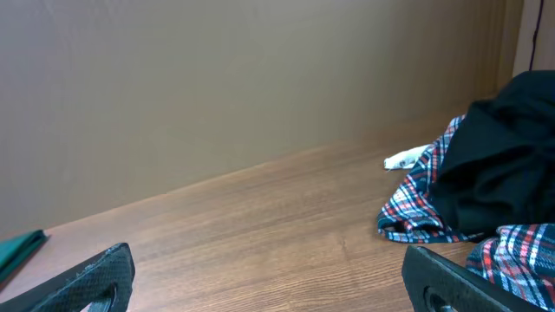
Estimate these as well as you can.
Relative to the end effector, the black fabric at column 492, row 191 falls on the right.
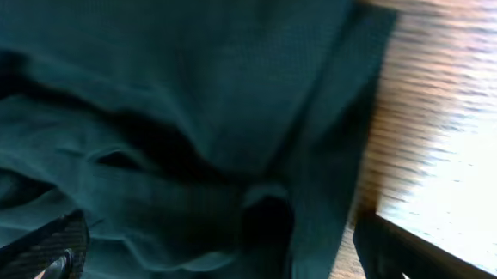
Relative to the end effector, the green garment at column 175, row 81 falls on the left.
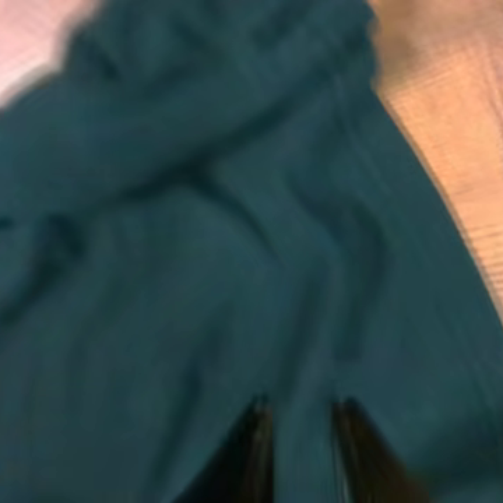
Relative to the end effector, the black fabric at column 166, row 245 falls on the left.
